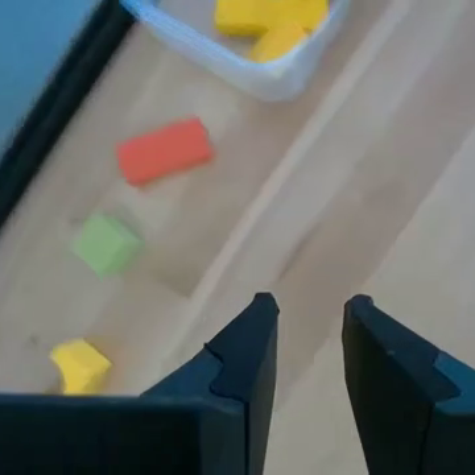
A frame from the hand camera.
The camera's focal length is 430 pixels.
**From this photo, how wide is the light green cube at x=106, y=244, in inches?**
Approximately 1.6 in.

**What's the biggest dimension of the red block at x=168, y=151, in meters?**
It's 0.065 m long.

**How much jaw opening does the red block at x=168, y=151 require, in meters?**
I'd say 0.032 m.

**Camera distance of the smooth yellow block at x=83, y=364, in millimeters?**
Somewhere near 289 mm.

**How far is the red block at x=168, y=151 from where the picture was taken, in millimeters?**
The red block at x=168, y=151 sits about 295 mm away.

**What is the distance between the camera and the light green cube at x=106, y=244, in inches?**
11.7 in or so.

